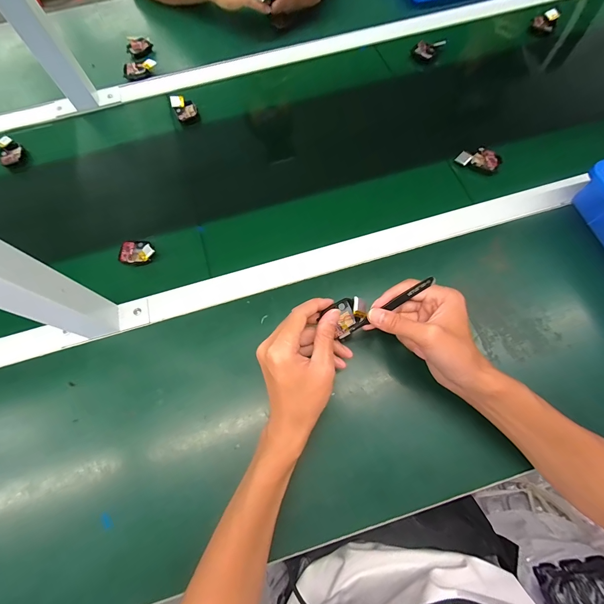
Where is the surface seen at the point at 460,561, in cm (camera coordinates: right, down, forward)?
(19.6, 32.1, 38.0)

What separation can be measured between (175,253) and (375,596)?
0.516 meters

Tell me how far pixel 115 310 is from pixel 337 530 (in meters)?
0.380

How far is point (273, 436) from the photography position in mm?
298

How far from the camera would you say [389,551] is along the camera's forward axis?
0.412m

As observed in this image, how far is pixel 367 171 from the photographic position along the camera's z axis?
126.5 centimetres

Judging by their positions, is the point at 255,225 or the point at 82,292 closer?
the point at 82,292

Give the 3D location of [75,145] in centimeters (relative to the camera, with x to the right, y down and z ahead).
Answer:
(-40.6, -28.0, 54.9)

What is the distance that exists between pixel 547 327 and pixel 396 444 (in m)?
0.248

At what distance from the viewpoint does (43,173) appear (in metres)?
0.527

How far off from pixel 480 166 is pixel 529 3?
46.8cm

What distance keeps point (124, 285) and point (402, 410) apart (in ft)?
1.335

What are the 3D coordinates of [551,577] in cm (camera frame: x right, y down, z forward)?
(45.6, 50.4, 56.0)

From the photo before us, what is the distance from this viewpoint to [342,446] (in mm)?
353

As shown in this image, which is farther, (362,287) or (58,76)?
(58,76)

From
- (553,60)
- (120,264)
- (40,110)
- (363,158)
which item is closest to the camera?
(120,264)

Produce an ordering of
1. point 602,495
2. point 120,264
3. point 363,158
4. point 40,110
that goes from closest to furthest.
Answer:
point 602,495
point 120,264
point 40,110
point 363,158

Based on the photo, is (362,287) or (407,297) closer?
(407,297)

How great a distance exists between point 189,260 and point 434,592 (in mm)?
503

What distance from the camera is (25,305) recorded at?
29.2 cm

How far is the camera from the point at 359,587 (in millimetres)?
386

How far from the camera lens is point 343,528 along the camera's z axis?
32.4 centimetres

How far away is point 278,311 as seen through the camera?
0.422 metres
